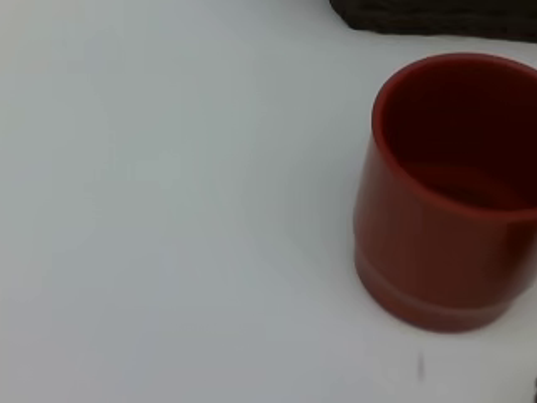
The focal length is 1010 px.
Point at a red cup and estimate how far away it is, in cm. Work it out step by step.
Pixel: (484, 153)
Endpoints: (383, 304), (528, 67)
Apparent span = √((528 - 383)² + (304 - 67)²) = 278 px
Actual span ≈ 10.8 cm
Distance = focal length × actual span / apparent span = 1010 × 10.8 / 278 = 39.2 cm
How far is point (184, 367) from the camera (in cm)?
39.7
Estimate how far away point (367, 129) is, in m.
0.480
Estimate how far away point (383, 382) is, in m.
0.396
